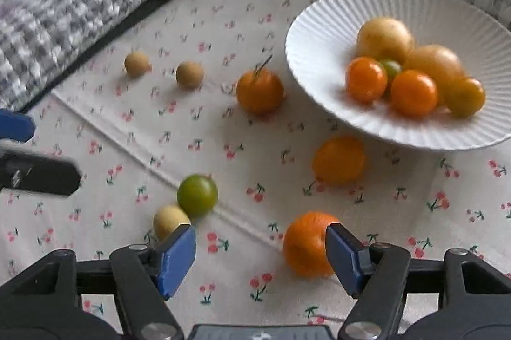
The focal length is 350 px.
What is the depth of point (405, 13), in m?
0.304
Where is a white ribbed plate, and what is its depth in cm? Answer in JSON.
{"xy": [492, 25], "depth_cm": 25.7}
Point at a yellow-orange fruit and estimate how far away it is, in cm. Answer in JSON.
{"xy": [339, 160], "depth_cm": 22.2}
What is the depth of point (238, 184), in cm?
24.8
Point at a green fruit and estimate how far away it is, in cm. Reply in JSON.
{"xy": [197, 195], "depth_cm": 22.4}
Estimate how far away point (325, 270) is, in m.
0.180
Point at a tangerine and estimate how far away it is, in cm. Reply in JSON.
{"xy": [306, 244], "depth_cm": 18.2}
